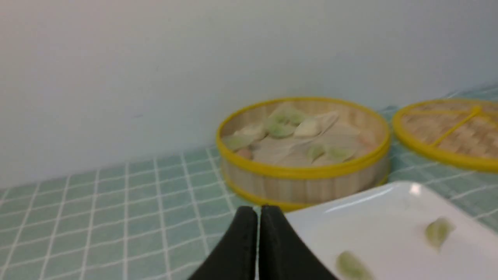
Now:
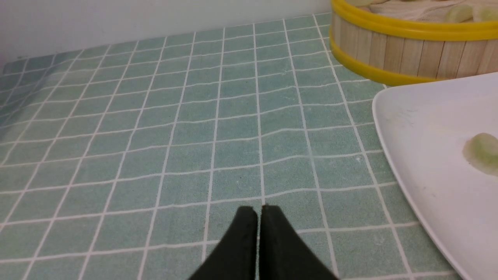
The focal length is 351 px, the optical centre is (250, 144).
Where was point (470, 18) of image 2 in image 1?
[323, 153]
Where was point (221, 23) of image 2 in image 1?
[125, 158]
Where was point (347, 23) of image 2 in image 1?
[233, 164]
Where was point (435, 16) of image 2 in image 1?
[298, 152]
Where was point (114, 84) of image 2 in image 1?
[14, 233]
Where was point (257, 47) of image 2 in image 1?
[160, 181]
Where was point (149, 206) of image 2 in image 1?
out of view
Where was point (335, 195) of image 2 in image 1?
out of view
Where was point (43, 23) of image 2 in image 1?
out of view
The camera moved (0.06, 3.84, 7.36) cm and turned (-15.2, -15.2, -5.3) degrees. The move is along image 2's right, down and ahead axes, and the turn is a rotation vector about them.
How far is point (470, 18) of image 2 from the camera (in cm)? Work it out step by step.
In image 1: (323, 153)
Lens distortion: small
Corrected for the turn = (323, 153) rotated by (15.2, 15.2, 5.3) degrees = (436, 66)
Disparity in y = 66 - 18 = 48 px
Pixels from centre = 66 - 144 = -78 px
Depth = (focal length * move down - pixels from centre * move ahead) / disparity = (351 * 3.84 - (-78) * 7.36) / 48 = (1347.84 - (-574.08)) / 48 = 1921.92 / 48 = 40.0 cm
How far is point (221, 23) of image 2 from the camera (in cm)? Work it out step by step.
In image 1: (125, 158)
Lens distortion: small
Corrected for the turn = (125, 158) rotated by (15.2, 15.2, 5.3) degrees = (225, 58)
Disparity in y = 58 - 23 = 35 px
Pixels from centre = 58 - 144 = -86 px
Depth = (focal length * move down - pixels from centre * move ahead) / disparity = (351 * 3.84 - (-86) * 7.36) / 35 = (1347.84 - (-632.96)) / 35 = 1980.8 / 35 = 56.6 cm
